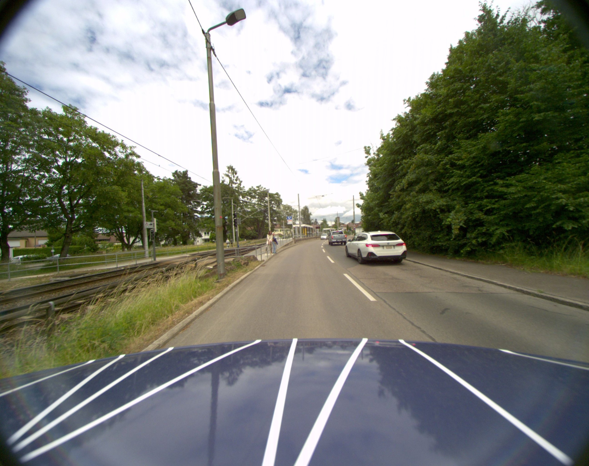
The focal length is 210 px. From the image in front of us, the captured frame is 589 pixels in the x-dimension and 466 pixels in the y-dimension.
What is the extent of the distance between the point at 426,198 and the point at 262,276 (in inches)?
331

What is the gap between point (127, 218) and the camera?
25954mm

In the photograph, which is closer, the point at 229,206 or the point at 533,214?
the point at 533,214

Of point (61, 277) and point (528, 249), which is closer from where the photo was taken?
point (528, 249)

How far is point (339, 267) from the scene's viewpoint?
976 cm

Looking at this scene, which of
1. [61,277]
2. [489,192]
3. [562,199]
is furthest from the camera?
[61,277]

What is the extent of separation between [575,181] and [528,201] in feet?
4.49

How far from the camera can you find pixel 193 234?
44.1m

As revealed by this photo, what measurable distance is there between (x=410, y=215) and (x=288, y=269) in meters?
6.69

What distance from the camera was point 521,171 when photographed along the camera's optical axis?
859cm

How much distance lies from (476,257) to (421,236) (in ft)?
10.5

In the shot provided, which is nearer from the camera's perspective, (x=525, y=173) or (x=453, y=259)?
(x=525, y=173)

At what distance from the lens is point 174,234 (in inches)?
1724

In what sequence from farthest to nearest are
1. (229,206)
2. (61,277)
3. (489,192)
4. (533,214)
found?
(229,206), (61,277), (489,192), (533,214)

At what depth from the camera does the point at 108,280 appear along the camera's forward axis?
10.4 metres

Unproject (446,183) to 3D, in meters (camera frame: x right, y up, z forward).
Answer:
(6.81, 2.34, 9.31)

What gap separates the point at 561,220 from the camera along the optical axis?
6.19 metres

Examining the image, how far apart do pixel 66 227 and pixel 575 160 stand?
34904 millimetres

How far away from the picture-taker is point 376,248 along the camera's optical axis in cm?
809

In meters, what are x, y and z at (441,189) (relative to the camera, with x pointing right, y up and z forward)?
(6.93, 2.16, 9.86)

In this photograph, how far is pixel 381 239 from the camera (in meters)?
8.22

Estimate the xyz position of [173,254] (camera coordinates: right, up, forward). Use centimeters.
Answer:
(-1442, -222, 2438)

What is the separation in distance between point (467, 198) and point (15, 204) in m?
28.9
